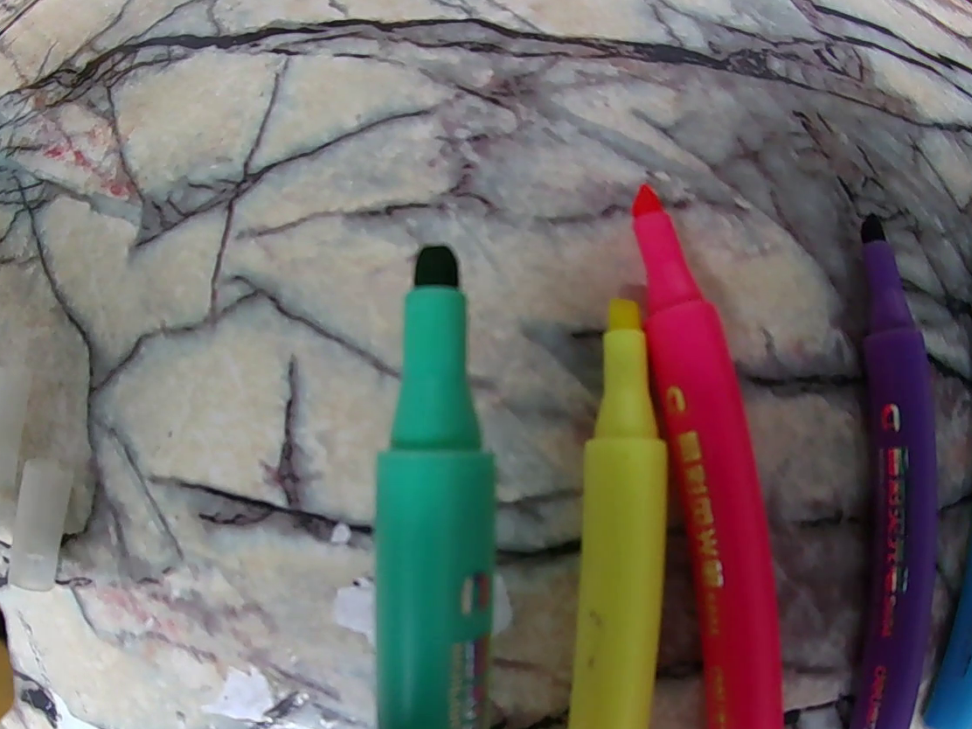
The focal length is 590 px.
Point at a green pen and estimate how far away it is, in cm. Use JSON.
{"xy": [436, 478], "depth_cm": 6.4}
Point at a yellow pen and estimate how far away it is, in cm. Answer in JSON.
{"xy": [626, 453], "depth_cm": 9.4}
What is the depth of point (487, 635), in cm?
6.7
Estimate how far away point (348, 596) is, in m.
0.12
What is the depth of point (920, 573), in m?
0.08
